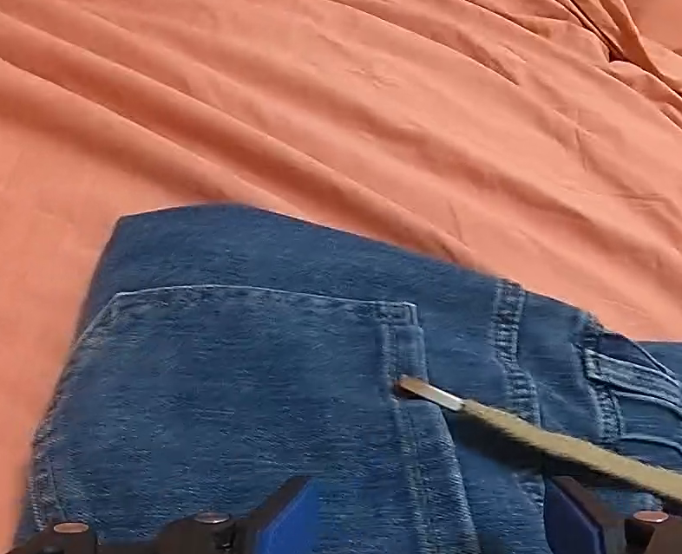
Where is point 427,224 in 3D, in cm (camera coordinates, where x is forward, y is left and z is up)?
(37.7, -5.1, 3.1)

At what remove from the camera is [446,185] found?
42.0 cm

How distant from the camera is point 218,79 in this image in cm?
42.6

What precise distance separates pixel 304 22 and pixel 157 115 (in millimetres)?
227

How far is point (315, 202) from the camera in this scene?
0.373 metres

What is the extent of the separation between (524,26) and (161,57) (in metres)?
0.500

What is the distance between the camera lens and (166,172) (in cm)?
34.7

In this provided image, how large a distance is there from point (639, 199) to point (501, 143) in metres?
0.129

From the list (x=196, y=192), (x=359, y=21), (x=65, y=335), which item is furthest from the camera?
(x=359, y=21)

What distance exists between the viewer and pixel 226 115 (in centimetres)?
38.8

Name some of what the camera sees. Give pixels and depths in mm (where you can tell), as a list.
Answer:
- tan strap (567, 449)
- bed (81, 59): 393 mm

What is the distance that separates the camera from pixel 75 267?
0.287 m

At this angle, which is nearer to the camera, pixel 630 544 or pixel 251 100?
pixel 630 544

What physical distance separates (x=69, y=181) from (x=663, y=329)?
0.367m

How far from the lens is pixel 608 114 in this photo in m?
0.588

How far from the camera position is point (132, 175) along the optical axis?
34.5 centimetres

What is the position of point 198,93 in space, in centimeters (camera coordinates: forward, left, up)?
(41.2, 9.7, 12.3)
